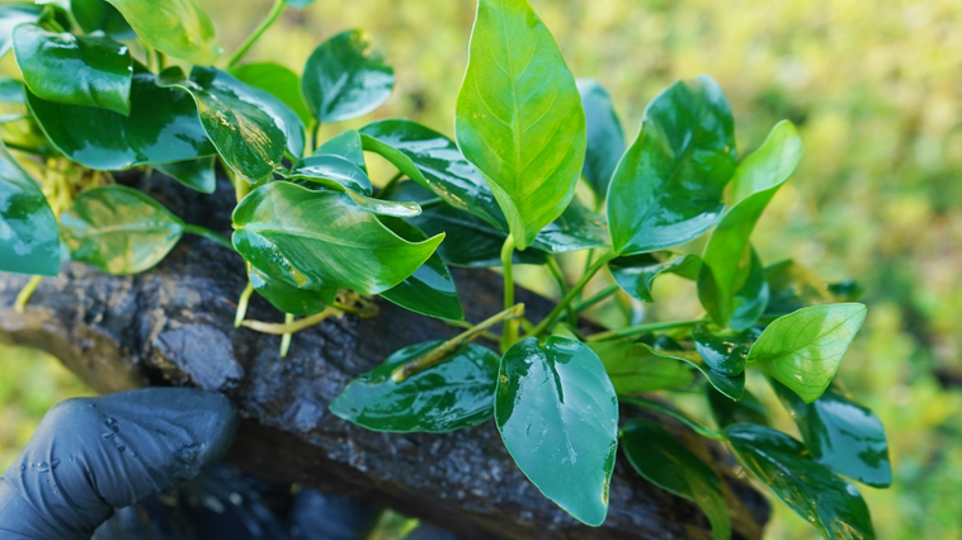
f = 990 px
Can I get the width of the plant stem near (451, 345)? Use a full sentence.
The physical width of the plant stem near (451, 345) comes out to 0.3 cm.
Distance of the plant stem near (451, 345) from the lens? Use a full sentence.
The distance from the camera to the plant stem near (451, 345) comes out to 23.4 cm.
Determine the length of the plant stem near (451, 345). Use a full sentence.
The real-world length of the plant stem near (451, 345) comes to approximately 3.4 cm.
